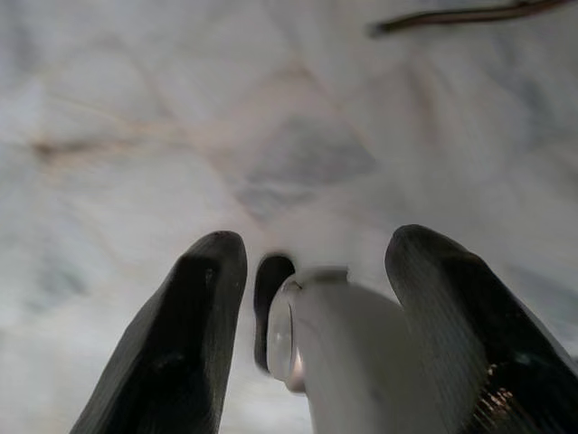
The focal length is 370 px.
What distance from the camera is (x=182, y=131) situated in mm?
689

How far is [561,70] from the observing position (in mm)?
795

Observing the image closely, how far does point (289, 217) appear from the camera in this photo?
26.26 inches

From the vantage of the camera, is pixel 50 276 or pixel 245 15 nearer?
pixel 50 276

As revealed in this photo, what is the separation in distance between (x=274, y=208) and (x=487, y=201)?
450mm

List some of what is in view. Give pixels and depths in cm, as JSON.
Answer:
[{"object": "marble floor", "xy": [179, 136], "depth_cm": 68.6}]

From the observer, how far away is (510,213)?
76.6cm

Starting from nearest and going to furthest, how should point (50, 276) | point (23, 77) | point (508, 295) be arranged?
point (508, 295) → point (50, 276) → point (23, 77)

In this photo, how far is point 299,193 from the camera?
0.678 meters

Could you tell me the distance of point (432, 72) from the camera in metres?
0.774

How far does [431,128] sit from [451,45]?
194mm

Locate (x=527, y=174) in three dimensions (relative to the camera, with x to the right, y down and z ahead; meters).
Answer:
(0.506, -0.089, 0.773)

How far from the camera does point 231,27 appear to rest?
76.2 centimetres

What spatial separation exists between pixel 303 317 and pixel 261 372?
459 millimetres

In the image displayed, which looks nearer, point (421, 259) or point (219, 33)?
point (421, 259)

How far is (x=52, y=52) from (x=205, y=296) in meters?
0.887

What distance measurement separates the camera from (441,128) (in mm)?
764

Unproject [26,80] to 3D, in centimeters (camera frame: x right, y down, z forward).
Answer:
(-51.7, -27.0, 72.5)
